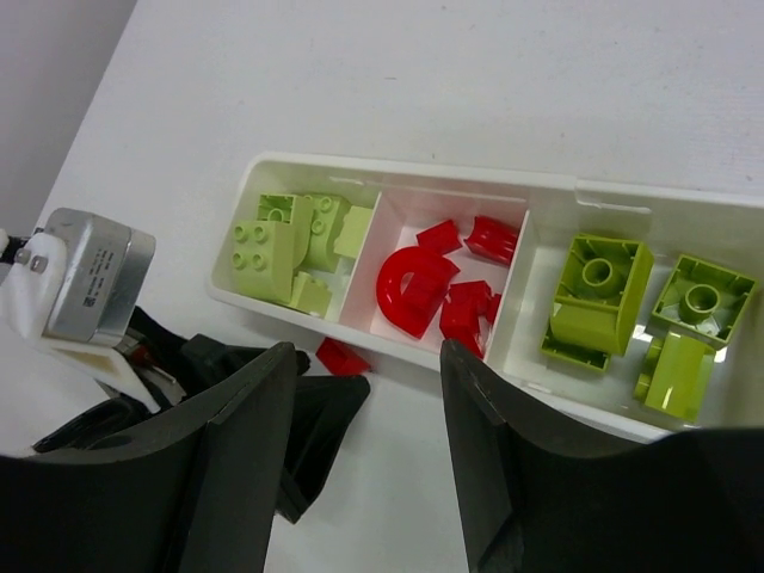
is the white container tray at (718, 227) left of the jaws no
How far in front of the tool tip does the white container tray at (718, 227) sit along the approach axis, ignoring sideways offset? Approx. 61 millimetres.
